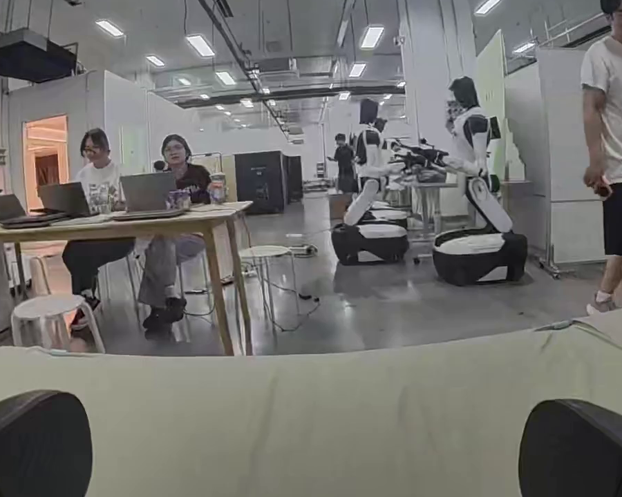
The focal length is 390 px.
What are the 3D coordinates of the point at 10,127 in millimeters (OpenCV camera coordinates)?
(-5724, -2168, 5792)

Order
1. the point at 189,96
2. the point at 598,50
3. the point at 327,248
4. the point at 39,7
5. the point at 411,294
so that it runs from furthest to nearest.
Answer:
the point at 189,96
the point at 39,7
the point at 327,248
the point at 411,294
the point at 598,50

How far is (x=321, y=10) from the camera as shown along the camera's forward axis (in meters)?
7.644

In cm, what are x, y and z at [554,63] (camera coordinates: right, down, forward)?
(187.2, -136.7, 240.3)

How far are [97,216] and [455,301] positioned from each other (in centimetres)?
217.2

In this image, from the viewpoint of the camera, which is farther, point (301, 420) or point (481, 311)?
point (481, 311)

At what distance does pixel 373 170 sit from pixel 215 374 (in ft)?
9.489

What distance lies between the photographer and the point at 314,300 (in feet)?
8.938

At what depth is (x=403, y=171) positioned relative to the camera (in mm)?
3494

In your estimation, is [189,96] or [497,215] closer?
[497,215]

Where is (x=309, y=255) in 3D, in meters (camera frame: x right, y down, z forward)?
(-0.011, 0.071, 4.169)

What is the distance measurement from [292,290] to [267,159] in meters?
5.472

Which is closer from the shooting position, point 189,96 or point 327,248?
point 327,248

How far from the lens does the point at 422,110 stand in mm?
5367

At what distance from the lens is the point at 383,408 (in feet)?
2.142

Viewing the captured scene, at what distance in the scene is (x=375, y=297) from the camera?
2.704m

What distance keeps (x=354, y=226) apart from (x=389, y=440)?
122.55 inches

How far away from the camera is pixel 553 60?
2396mm

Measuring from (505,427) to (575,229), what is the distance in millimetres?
2784

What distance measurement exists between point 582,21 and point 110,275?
959.8 cm

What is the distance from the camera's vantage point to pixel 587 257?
8.787 ft

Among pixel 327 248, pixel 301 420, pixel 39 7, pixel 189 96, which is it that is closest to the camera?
pixel 301 420

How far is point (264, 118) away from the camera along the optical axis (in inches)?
323.73
